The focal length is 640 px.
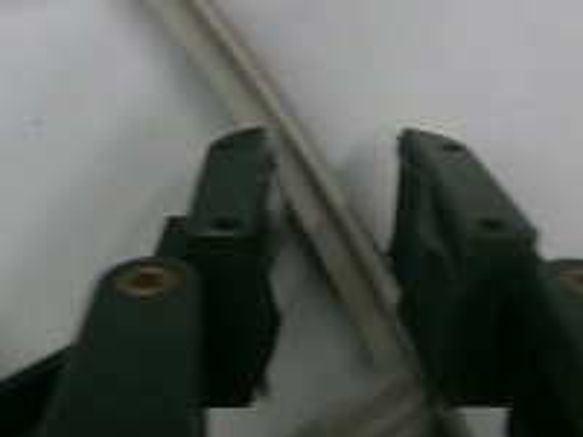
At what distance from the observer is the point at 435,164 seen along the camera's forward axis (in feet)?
0.295

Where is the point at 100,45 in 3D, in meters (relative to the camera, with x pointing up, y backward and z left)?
(0.033, -0.120, 0.036)

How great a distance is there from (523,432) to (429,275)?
0.022 meters

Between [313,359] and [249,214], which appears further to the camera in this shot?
[313,359]

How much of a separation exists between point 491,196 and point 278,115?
0.040m

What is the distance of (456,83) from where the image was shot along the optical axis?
0.116 meters

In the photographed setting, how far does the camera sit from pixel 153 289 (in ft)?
0.234

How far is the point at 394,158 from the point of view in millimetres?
103

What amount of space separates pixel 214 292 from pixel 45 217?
5.3cm

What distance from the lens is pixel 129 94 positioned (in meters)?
0.119

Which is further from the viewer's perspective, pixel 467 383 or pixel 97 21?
pixel 97 21

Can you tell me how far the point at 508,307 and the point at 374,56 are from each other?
0.192ft

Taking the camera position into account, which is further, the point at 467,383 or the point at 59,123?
the point at 59,123

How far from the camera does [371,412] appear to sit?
93mm

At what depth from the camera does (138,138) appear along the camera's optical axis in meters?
0.117

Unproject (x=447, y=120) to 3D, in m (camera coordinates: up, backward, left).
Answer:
(0.018, -0.114, -0.028)

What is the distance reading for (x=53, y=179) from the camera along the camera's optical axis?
11.7 centimetres

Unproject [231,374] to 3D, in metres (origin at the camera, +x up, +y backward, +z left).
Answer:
(-0.020, -0.080, 0.008)

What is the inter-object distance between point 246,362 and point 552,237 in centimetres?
6.1

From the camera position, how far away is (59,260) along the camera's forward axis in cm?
11.5
